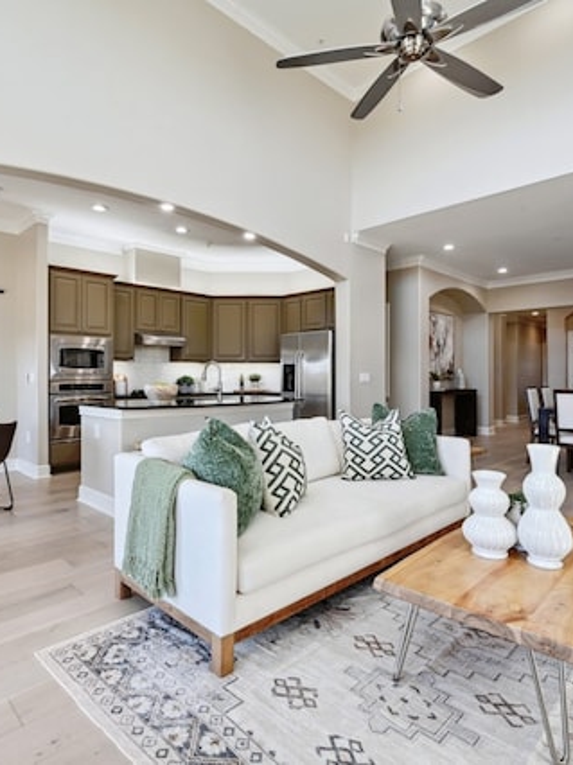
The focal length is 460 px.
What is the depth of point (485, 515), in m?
1.944
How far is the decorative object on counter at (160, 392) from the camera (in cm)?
453.5
